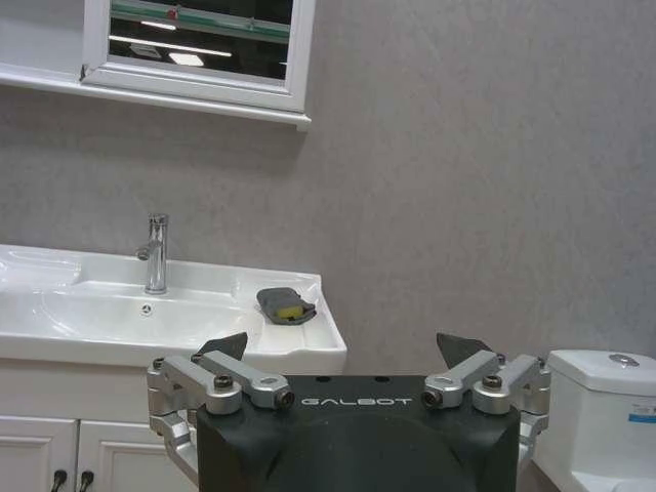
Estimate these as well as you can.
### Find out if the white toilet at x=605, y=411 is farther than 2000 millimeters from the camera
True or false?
False

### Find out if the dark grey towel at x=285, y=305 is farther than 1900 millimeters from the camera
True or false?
False

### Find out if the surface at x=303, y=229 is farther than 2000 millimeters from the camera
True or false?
False

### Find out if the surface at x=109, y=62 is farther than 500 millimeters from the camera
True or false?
True

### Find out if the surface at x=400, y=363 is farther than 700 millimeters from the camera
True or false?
True

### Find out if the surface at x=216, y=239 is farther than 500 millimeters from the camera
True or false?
True

